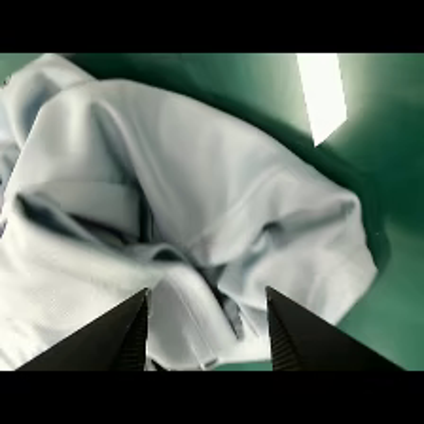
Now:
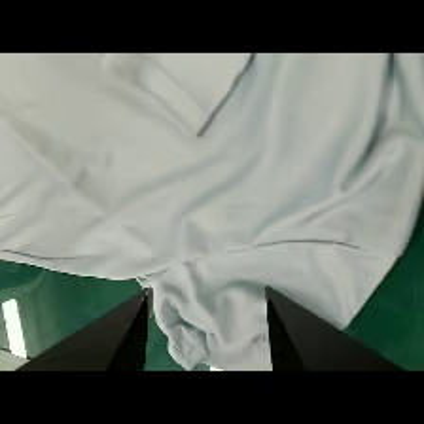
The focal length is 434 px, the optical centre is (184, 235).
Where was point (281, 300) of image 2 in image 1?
on the gripper
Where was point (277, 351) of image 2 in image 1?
on the gripper
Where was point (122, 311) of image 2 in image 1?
on the gripper
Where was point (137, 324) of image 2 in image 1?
on the gripper
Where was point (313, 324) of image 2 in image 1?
on the gripper
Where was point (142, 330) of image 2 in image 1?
on the gripper
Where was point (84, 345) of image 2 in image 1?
on the gripper
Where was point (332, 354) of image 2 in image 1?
on the gripper
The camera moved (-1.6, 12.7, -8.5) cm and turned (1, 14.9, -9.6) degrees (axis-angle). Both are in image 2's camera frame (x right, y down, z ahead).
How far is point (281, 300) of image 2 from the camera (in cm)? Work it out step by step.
Match in image 1: it moves with the camera, so can't triangulate
Estimated depth ≈ 15.2 cm
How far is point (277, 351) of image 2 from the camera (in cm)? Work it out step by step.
Match in image 1: it moves with the camera, so can't triangulate
Estimated depth ≈ 14.8 cm
